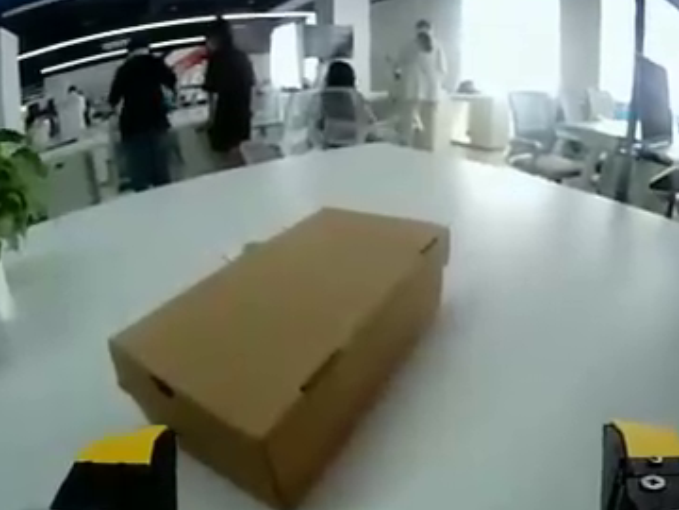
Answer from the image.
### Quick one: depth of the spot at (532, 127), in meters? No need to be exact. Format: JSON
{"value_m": 2.61}

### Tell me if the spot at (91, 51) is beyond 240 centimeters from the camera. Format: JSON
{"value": true}

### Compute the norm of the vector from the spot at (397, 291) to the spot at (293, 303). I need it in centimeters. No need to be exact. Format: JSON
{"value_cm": 8}

